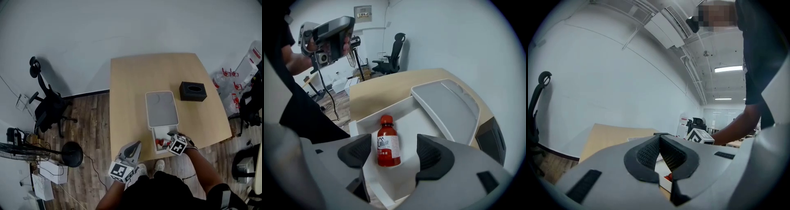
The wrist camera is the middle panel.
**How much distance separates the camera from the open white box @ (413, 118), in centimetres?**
17.9 centimetres

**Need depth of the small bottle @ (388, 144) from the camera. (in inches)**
4.0 inches

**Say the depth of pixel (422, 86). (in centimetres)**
18.2 centimetres

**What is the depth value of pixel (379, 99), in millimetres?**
257 millimetres

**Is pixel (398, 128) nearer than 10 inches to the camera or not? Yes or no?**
yes

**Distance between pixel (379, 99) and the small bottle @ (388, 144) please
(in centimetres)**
18.9 centimetres

